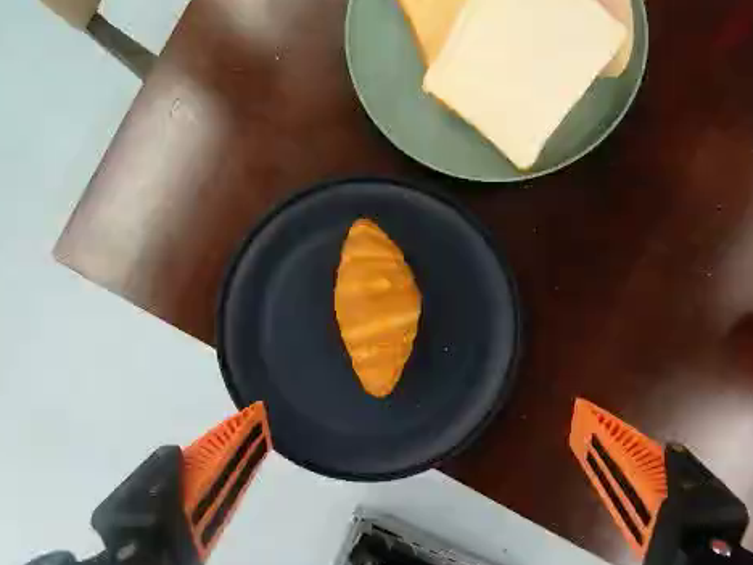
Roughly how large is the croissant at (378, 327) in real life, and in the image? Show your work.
Actual span: about 13.5 cm
Endpoints: (378, 227), (378, 396)
Span in the image = 396 - 227 = 169 px
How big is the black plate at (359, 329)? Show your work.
Actual span: about 25.4 cm
Endpoints: (218, 329), (518, 329)
Span in the image = 518 - 218 = 300 px
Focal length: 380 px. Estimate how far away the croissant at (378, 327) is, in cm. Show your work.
Depth = focal length * actual span / span in the image = 380 * 13.5 / 169 = 30.4 cm
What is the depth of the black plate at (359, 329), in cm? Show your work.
Depth = focal length * actual span / span in the image = 380 * 25.4 / 300 = 32.2 cm
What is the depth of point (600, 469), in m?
0.154
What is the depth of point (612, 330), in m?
0.334
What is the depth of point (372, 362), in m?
0.301
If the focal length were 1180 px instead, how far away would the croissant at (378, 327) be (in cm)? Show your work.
Depth = focal length * actual span / span in the image = 1180 * 13.5 / 169 = 94.3 cm
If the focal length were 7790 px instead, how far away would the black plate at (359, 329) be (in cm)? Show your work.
Depth = focal length * actual span / span in the image = 7790 * 25.4 / 300 = 659.6 cm
